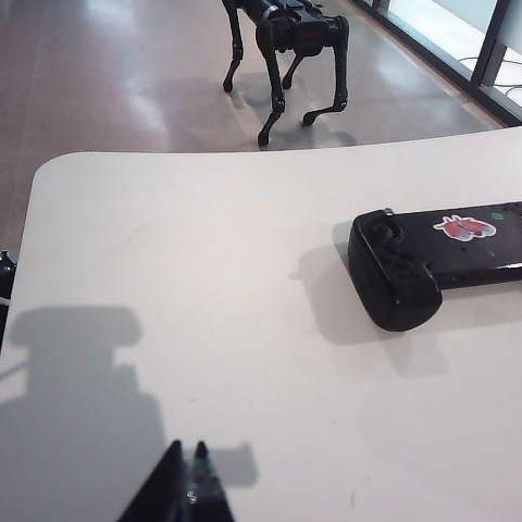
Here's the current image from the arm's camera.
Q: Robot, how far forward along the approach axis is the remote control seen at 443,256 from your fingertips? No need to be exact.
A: 28 cm
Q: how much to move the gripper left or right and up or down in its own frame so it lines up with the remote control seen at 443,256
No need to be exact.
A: right 17 cm, down 11 cm
